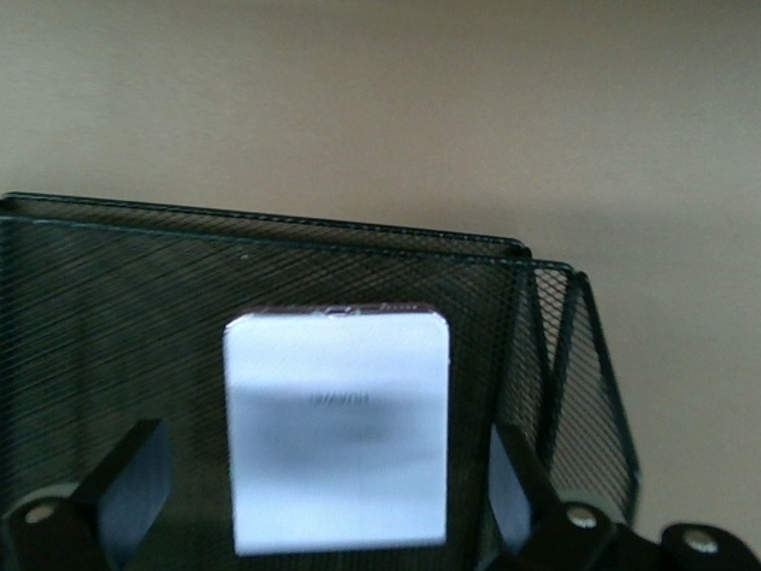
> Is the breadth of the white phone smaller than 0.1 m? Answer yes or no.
Yes
